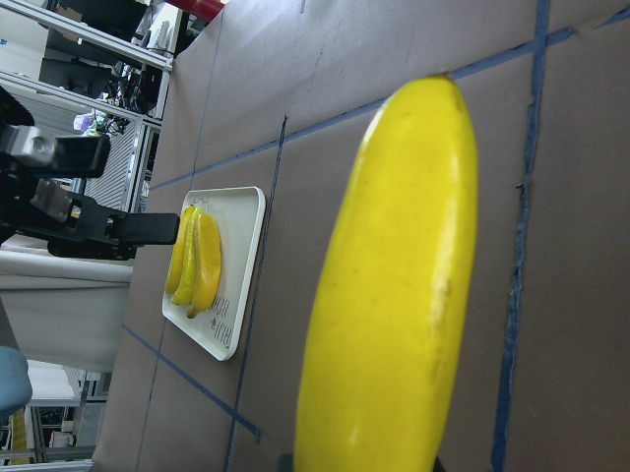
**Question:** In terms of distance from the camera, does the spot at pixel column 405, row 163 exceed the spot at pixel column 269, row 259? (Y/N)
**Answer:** N

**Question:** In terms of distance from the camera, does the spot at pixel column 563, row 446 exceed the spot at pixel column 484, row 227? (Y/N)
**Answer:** N

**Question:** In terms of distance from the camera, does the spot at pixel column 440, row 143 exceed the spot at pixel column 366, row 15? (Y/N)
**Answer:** N

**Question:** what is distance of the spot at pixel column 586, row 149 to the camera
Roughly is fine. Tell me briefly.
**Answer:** 30 cm from the camera.

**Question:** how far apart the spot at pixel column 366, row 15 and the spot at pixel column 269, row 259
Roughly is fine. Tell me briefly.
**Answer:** Estimated: 34 cm.

